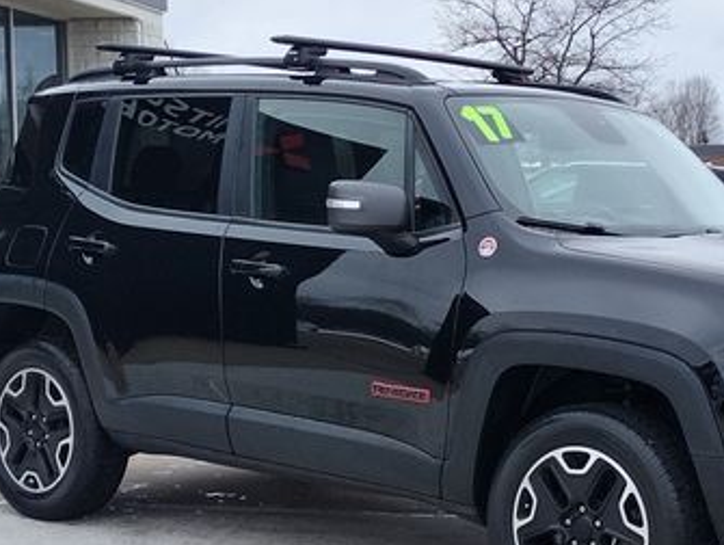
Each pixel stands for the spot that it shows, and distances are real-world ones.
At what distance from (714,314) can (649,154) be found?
162cm

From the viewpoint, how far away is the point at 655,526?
14.8 ft

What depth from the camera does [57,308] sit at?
253 inches

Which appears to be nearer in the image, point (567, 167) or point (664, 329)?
point (664, 329)

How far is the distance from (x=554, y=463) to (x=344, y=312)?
1041 millimetres

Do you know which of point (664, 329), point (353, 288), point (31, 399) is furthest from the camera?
point (31, 399)

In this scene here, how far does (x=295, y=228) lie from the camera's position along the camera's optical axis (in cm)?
569

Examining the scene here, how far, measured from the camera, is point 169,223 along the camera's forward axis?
6.08m

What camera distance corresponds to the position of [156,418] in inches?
239

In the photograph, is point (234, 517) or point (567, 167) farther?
point (234, 517)

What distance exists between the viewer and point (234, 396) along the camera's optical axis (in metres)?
5.80

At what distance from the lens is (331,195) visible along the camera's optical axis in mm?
5252

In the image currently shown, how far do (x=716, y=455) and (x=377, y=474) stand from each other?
1.38 metres

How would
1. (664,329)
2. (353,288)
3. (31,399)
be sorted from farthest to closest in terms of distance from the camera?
(31,399) > (353,288) > (664,329)

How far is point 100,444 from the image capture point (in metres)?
6.39

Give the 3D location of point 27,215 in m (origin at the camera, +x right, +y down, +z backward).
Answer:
(-1.47, -0.25, -6.70)

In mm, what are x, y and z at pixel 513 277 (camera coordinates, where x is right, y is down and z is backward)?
(510, 17, -4968)

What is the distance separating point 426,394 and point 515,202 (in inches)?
29.5

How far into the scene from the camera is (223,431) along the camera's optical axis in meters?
5.83

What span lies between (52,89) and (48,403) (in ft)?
4.70

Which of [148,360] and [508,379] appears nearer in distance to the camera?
[508,379]

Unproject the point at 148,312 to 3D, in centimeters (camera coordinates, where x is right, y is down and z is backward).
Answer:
(-86, 16, -607)

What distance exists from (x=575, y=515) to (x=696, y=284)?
33.5 inches
